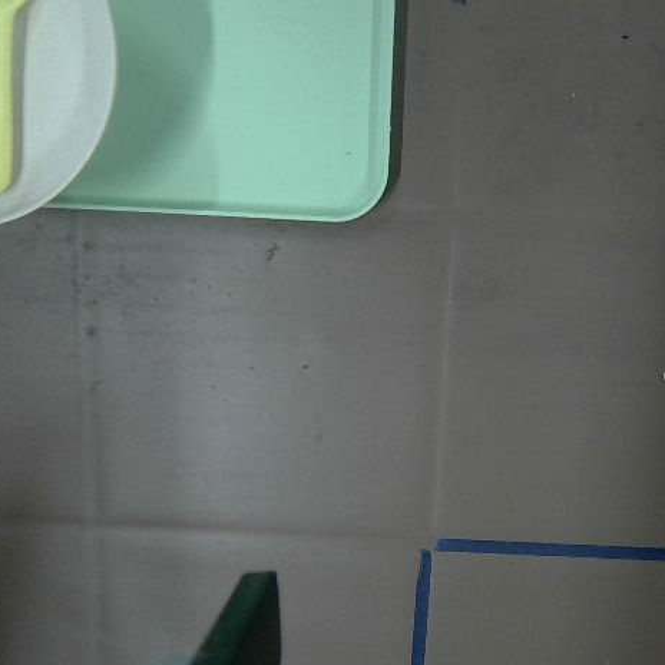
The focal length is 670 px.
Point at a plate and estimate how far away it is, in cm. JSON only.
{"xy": [63, 36], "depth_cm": 42.2}
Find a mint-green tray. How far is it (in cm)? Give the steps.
Pixel: (251, 108)
Endpoints: (115, 100), (390, 111)
Size in pixels = √((390 − 115)² + (111 − 100)²) = 275 px
Physical size ≈ 17.8 cm
Depth = focal length × physical size ÷ size in pixels = 670 × 17.8 ÷ 275 = 43.4 cm
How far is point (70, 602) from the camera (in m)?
0.50
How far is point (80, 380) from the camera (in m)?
0.46
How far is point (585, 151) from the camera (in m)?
0.44
